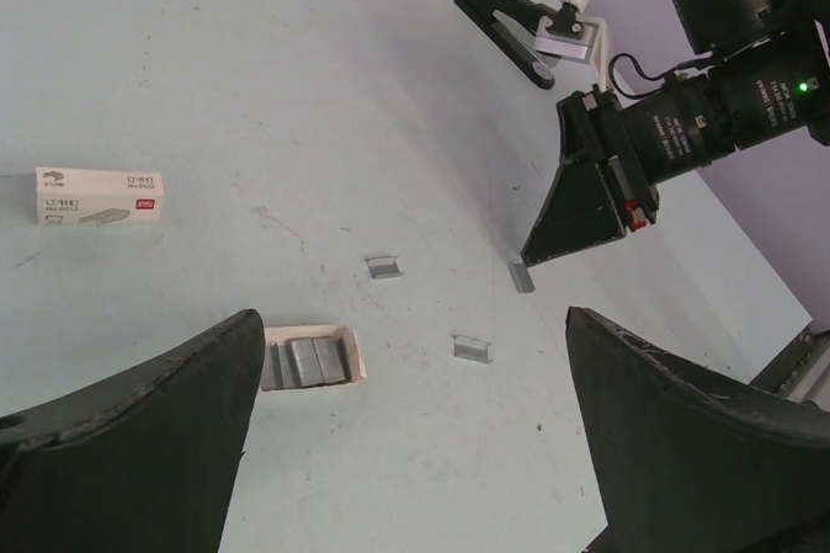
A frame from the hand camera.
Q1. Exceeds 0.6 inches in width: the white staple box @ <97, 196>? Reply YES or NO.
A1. YES

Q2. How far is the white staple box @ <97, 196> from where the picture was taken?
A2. about 9.9 inches

